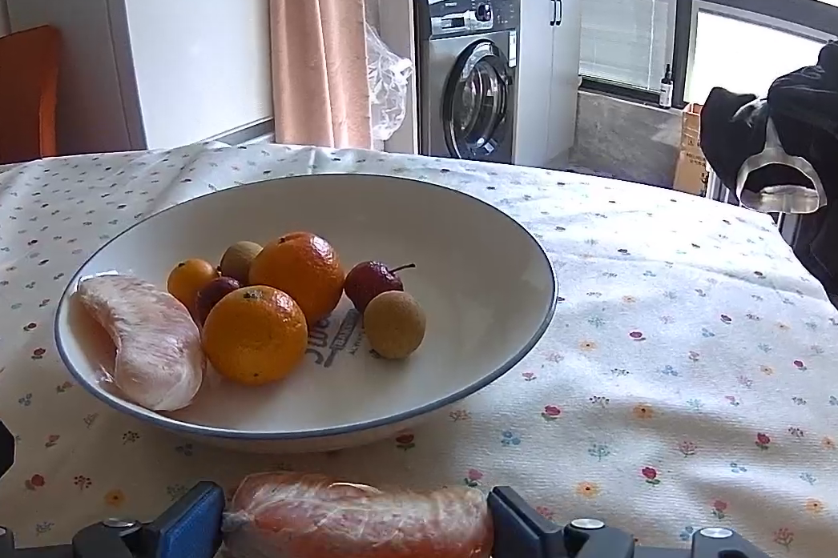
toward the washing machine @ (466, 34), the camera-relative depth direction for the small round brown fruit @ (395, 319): farther
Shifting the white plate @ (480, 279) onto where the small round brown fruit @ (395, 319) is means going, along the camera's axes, 4.0 centimetres to the left, 1.9 centimetres down and 2.7 centimetres back.
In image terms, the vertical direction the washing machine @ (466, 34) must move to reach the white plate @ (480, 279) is down.
